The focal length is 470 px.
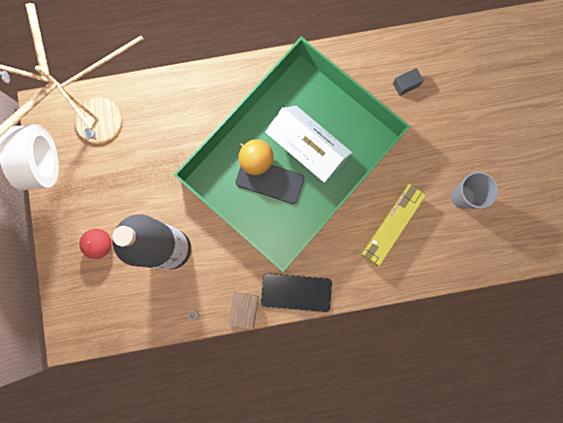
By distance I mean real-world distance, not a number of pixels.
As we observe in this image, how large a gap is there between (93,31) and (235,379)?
1.441 metres

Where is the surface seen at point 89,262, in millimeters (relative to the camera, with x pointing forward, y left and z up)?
(1015, 414, -110)

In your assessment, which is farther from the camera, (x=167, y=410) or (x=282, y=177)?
(x=167, y=410)

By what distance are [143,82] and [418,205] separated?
667mm

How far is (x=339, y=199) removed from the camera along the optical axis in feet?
3.376

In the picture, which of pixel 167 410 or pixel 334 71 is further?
pixel 167 410

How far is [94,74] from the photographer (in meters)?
1.835

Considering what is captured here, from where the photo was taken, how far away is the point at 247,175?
1029mm

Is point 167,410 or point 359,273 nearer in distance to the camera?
point 359,273

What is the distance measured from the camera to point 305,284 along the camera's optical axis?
0.998 metres

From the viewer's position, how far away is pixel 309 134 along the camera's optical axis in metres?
0.943

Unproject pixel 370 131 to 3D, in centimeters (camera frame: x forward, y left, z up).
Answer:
(105.1, -19.9, 17.8)

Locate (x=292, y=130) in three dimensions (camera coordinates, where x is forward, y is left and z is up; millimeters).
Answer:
(953, -22, 163)

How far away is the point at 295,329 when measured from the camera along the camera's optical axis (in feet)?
5.553

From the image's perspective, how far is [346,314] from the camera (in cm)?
169.9

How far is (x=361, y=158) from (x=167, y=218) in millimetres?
448

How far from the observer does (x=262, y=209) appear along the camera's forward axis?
102.7 cm

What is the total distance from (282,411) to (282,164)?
1014mm

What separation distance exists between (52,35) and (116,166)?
1139 millimetres

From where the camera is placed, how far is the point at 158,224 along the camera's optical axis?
78.8 cm

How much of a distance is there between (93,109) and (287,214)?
49.1 cm
